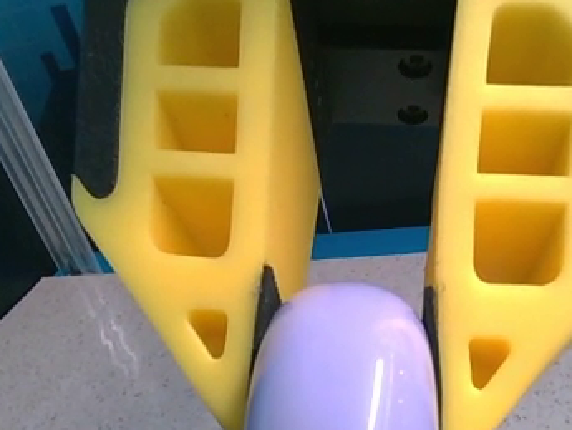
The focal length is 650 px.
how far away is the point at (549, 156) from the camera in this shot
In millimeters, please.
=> 82 mm
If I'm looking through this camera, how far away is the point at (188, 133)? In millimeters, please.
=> 91 mm
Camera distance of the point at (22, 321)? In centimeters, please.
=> 76.7 cm
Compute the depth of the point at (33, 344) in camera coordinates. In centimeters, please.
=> 71.0 cm
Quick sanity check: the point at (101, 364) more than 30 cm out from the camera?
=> yes
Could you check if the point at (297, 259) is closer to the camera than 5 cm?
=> no
